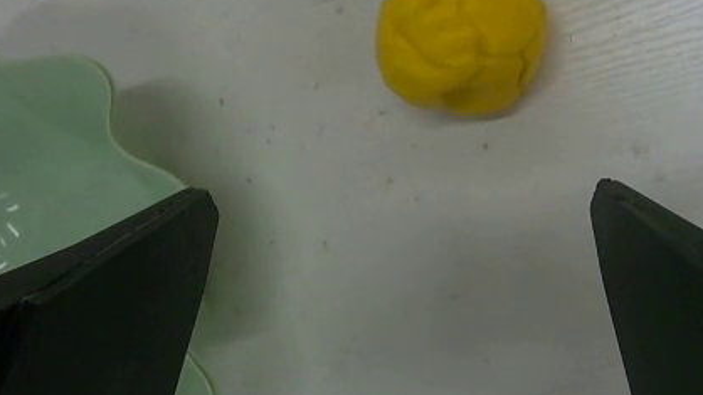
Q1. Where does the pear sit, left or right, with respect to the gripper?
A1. Right

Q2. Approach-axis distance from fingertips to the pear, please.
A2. 7.7 centimeters

